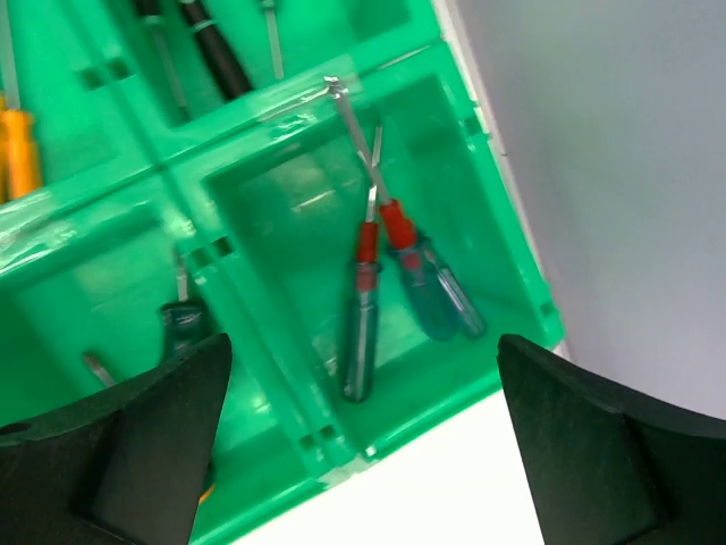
Input: In this picture, the stubby dark screwdriver at [228, 73] is left of the gripper or right?
Output: Left.
